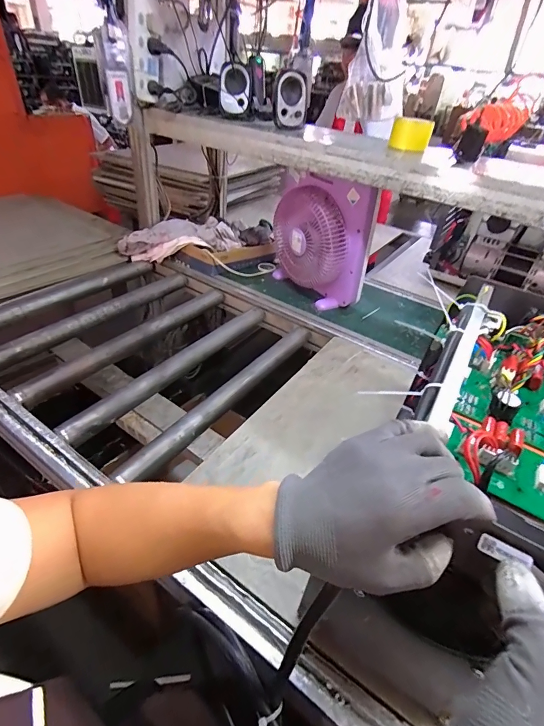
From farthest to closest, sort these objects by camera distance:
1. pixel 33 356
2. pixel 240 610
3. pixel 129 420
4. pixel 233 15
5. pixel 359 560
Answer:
1. pixel 233 15
2. pixel 129 420
3. pixel 33 356
4. pixel 240 610
5. pixel 359 560

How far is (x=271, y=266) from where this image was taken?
1267 millimetres

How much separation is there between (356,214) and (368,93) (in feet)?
1.258

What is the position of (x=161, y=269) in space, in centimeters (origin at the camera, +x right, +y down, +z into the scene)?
(-38.0, -32.0, 126.5)

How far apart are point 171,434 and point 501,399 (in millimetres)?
511

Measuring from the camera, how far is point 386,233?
1690mm

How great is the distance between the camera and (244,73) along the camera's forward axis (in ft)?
3.131

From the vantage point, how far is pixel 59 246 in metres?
1.126

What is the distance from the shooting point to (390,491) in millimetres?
216

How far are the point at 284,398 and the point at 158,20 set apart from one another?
983 mm

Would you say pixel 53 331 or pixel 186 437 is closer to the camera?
pixel 186 437

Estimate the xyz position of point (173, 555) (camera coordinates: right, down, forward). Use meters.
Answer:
(-0.075, 0.147, 0.282)

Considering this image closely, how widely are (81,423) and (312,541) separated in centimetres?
57.6

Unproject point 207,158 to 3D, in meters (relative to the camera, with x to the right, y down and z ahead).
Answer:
(-0.226, -0.720, 1.300)

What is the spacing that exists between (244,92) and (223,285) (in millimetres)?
495

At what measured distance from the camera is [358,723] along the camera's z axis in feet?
1.244

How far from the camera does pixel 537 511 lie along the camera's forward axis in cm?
30.3

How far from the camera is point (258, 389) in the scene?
1056 mm

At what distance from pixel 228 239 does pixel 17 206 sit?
33.71 inches

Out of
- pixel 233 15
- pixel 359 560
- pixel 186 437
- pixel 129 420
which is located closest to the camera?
pixel 359 560

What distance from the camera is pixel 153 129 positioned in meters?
1.034

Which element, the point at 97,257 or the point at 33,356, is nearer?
the point at 33,356
